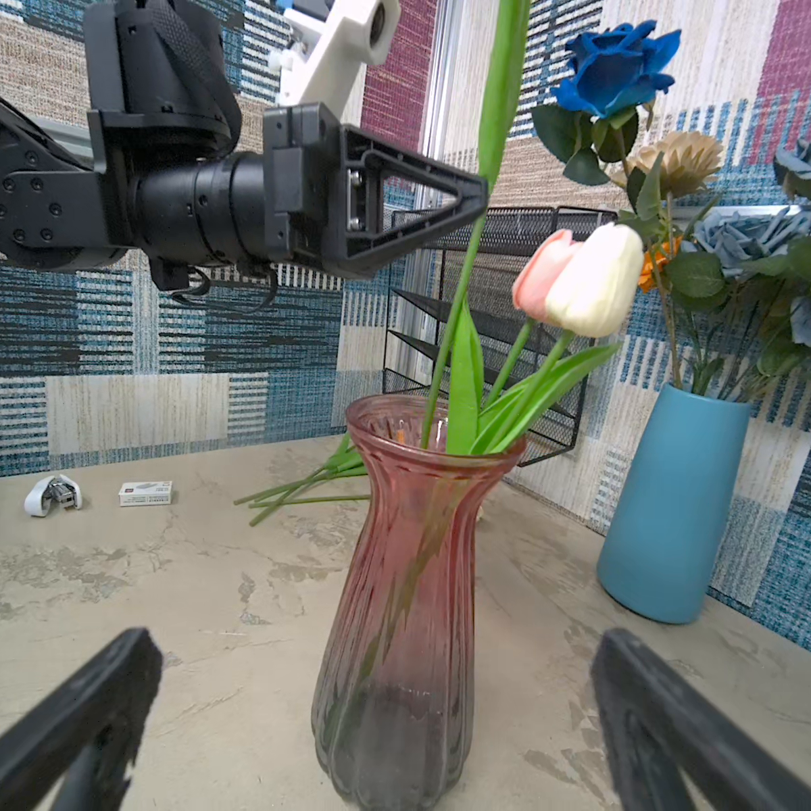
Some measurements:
Q1. Suppose the picture is rotated 270 degrees clockwise. Is the small white box at x=137, y=494 then in the bottom or top half? Format: JSON
A1. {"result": "bottom"}

Q2. Of two statements, 'the blue vase at x=674, y=502 is left of the centre' and 'the blue vase at x=674, y=502 is right of the centre', which is false, the second or the first? Format: JSON
A2. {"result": "the first"}

Q3. Could the gripper sweep through the whole left half of the photo and hit the small white box at x=137, y=494? Format: JSON
A3. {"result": "yes"}

Q4. With y measured upward from the image's bottom edge, is the y of the pink vase at x=394, y=688 greater than the y of the blue vase at x=674, y=502? Format: JSON
A4. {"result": "no"}

Q5. To remove the blue vase at x=674, y=502 from the shot by discarding one half, right or left, which half goes? Format: JSON
A5. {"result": "right"}

Q6. If the blue vase at x=674, y=502 and the pink vase at x=394, y=688 were towed in a line straight toward the camera, would the pink vase at x=394, y=688 be in front? Format: JSON
A6. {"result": "yes"}

